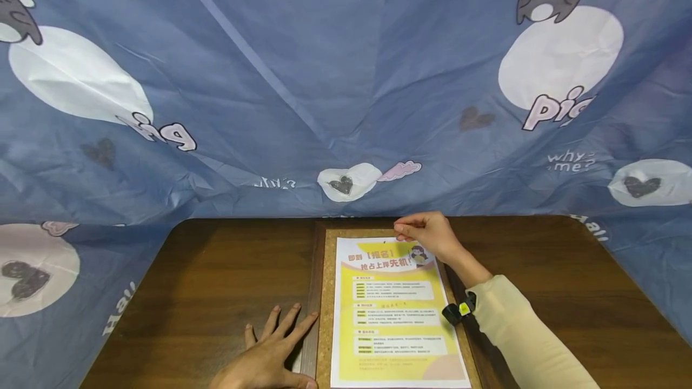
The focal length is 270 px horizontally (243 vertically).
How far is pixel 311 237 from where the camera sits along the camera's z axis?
631mm

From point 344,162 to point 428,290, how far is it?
319mm

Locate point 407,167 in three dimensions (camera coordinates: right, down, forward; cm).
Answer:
(11.4, -6.0, 52.9)

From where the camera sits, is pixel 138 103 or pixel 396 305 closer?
pixel 138 103

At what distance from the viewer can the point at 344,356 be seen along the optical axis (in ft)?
1.425

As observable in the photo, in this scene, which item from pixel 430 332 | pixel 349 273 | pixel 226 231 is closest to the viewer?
pixel 430 332

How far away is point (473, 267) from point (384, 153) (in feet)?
0.788

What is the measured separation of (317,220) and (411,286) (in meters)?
0.264

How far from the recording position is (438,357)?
0.437 m

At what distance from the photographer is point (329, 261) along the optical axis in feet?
1.863

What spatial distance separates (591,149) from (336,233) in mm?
538

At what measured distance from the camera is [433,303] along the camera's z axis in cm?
50.4

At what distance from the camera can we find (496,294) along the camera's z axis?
365 mm

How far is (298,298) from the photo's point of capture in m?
0.533

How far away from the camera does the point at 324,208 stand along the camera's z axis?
60.0 cm

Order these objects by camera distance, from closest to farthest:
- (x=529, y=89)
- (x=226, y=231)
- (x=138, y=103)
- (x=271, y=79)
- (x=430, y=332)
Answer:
(x=271, y=79), (x=138, y=103), (x=529, y=89), (x=430, y=332), (x=226, y=231)

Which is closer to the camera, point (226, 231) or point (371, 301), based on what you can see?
point (371, 301)

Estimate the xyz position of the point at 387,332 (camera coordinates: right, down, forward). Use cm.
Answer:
(6.7, 26.1, 46.6)

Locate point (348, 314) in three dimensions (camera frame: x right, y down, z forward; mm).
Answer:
(-1, 237, 485)

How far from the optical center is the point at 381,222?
2.155 ft

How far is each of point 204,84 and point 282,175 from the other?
21.6cm

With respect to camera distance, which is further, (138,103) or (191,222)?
(191,222)

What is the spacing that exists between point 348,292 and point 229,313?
0.729 ft
